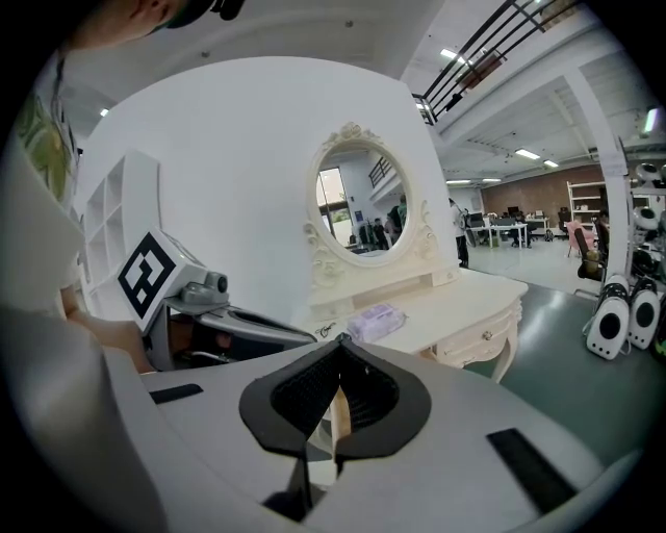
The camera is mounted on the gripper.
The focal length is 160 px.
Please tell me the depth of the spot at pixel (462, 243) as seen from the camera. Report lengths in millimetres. Around 3274 mm.
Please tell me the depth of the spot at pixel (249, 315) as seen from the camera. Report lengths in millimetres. Around 158 mm.
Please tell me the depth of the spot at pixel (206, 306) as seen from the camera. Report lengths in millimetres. Around 113 mm.
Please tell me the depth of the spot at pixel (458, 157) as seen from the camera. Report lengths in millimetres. Around 2950 mm.
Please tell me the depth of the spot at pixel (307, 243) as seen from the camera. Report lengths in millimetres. Around 712 mm.
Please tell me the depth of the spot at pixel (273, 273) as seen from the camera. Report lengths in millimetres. Around 698 mm.
